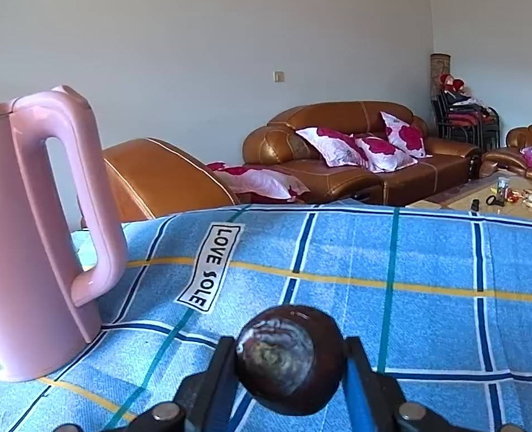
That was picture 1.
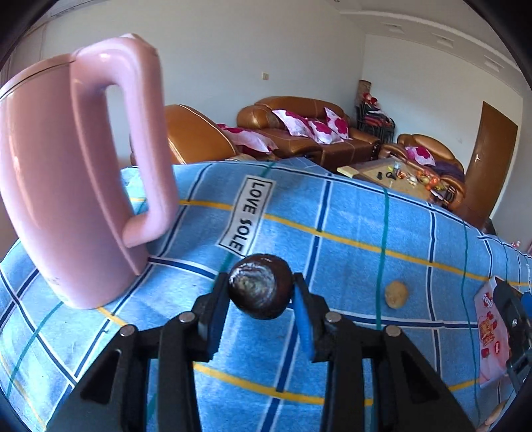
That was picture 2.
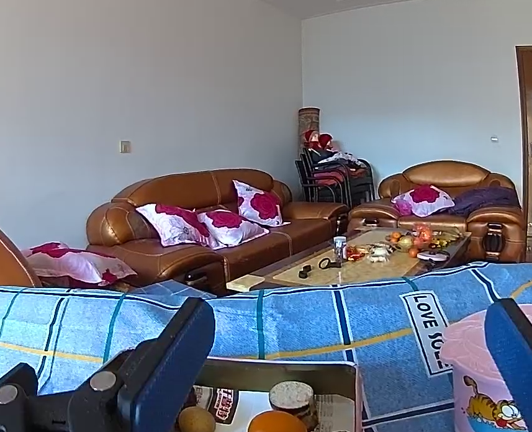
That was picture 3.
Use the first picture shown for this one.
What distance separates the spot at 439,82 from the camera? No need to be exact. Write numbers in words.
twelve feet
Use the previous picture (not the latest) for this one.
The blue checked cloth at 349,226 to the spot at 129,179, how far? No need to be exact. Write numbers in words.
one foot
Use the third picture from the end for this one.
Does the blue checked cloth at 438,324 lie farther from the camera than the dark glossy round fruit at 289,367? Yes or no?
yes
